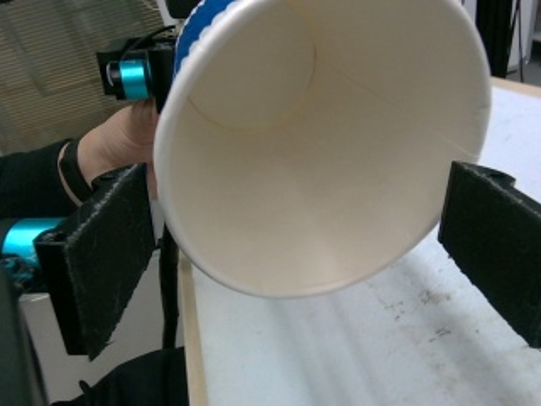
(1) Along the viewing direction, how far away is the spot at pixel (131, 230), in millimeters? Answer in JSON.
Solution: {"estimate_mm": 89}
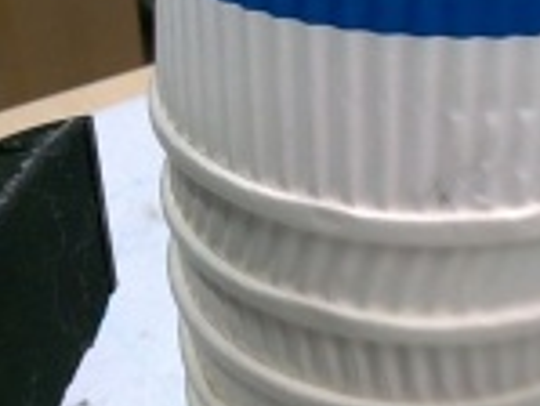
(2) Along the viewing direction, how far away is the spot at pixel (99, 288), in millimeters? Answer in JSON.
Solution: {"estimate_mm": 105}
